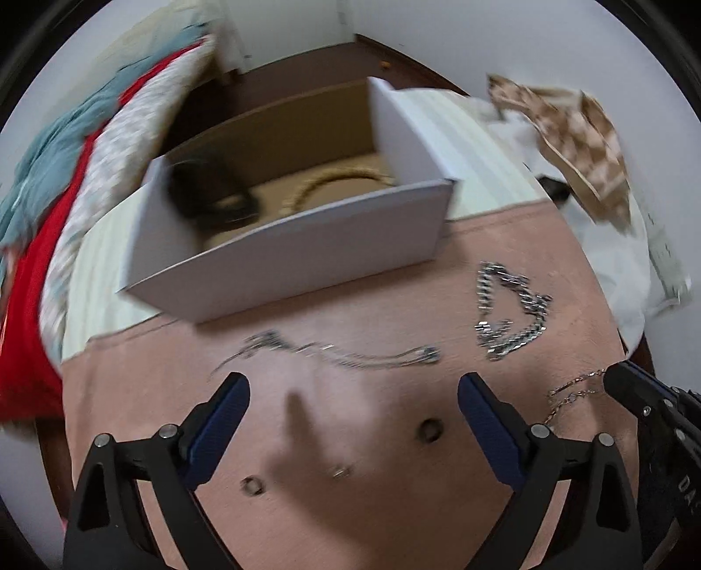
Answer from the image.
Taking depth into account, what's the distance between the pink cloth located at <373, 504> and the surface at <381, 69>? Answer: ~1720 mm
The surface at <306, 271> or the surface at <422, 143>, farther from camera? Answer: the surface at <306, 271>
Find the real distance, not the image one, between the white cardboard box located at <289, 259> and the surface at <422, 143>. Answer: ~88 mm
